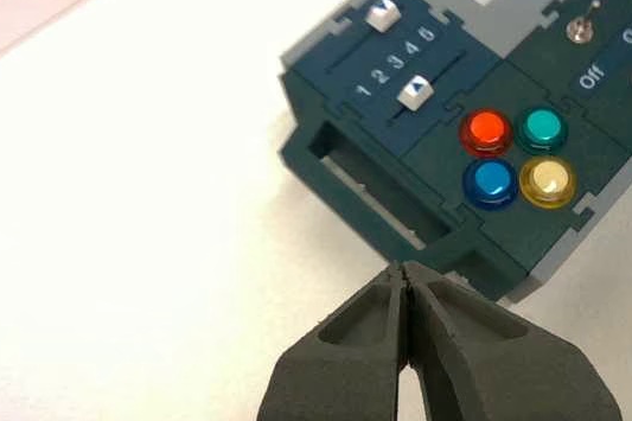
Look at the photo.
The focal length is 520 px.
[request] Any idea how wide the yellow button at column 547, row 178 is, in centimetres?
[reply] 3.1 cm
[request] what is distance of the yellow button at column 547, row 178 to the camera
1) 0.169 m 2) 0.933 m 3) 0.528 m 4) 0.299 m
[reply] 4
